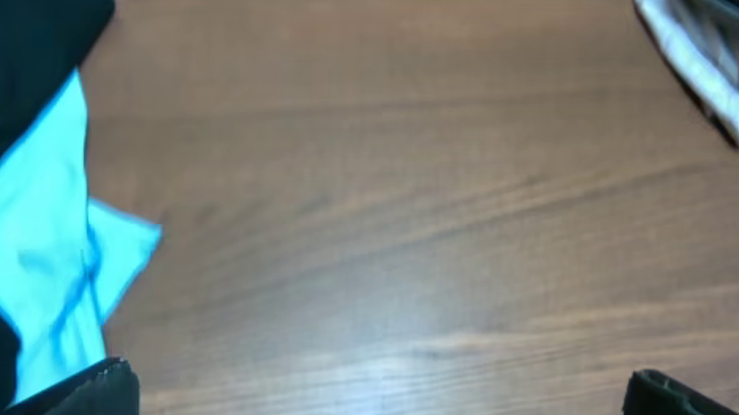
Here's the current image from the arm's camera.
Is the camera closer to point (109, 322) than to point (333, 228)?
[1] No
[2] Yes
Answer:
2
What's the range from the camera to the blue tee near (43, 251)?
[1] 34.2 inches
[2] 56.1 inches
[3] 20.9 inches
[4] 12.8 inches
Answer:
4
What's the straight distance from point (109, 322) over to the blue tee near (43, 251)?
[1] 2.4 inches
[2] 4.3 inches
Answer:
1
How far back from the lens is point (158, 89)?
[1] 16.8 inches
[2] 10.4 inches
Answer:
1
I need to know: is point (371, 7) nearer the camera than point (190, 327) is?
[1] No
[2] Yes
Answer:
1
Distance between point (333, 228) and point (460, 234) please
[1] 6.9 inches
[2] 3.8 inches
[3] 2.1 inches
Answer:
2
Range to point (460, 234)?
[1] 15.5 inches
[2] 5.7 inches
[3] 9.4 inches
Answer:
1
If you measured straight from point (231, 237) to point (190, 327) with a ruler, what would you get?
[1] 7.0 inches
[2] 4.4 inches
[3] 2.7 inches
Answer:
3
